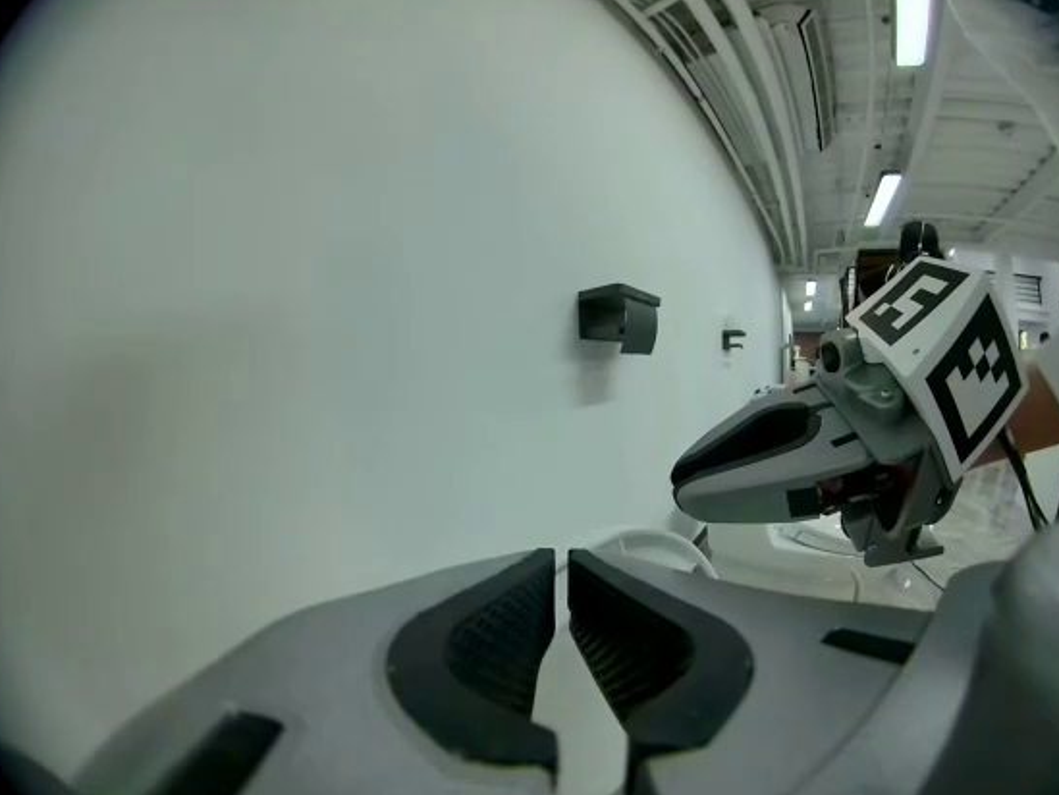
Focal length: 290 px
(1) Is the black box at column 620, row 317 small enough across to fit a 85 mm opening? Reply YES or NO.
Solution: NO.
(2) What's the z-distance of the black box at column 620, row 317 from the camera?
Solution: About 0.535 m.
